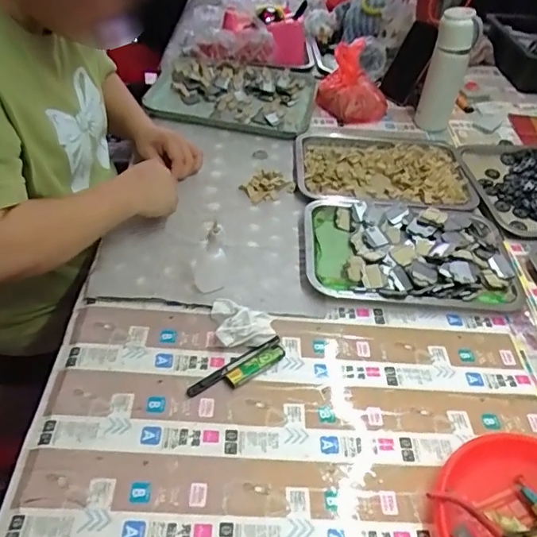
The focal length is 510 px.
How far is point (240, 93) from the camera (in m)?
1.08
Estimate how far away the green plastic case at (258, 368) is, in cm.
61.0
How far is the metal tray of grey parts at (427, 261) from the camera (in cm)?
76.9
